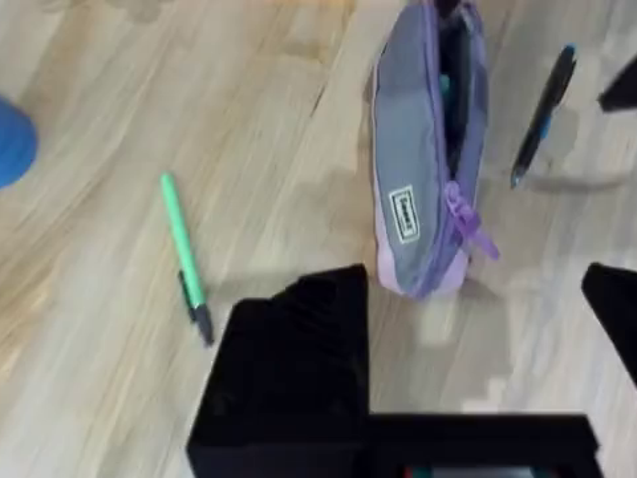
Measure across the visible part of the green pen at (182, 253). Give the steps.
True size ≈ 14.2 cm
Edges: (161, 175), (208, 345)
Apparent size = √((208 − 161)² + (345 − 175)²) = 176 px
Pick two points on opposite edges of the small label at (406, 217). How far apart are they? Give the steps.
True size ≈ 3.8 cm
Edges: (400, 189), (411, 240)
Apparent size = √((411 − 400)² + (240 − 189)²) = 52 px
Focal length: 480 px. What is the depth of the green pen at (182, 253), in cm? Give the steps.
Depth = focal length × true size / apparent size = 480 × 14.2 / 176 = 38.7 cm
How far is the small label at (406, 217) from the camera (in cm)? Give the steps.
Depth = focal length × true size / apparent size = 480 × 3.8 / 52 = 35.1 cm
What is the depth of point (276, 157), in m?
0.41
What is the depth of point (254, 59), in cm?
42.2
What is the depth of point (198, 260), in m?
0.39
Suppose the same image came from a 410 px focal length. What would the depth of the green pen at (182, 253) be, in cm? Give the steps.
Depth = focal length × true size / apparent size = 410 × 14.2 / 176 = 33.1 cm
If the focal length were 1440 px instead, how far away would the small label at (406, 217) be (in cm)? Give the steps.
Depth = focal length × true size / apparent size = 1440 × 3.8 / 52 = 105.2 cm
